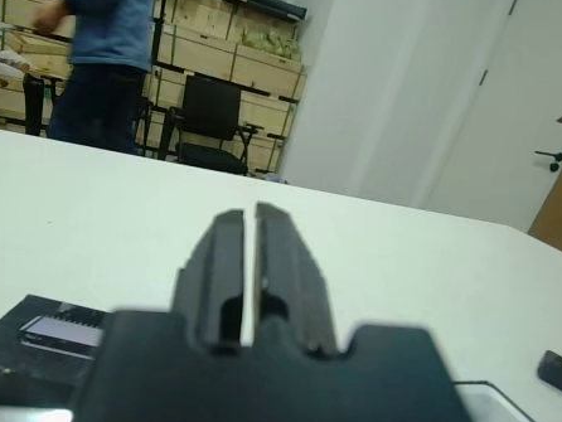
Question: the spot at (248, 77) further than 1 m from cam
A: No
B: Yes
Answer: B

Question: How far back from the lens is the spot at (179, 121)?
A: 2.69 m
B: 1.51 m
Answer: A

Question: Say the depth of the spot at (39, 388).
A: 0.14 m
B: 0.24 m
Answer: A

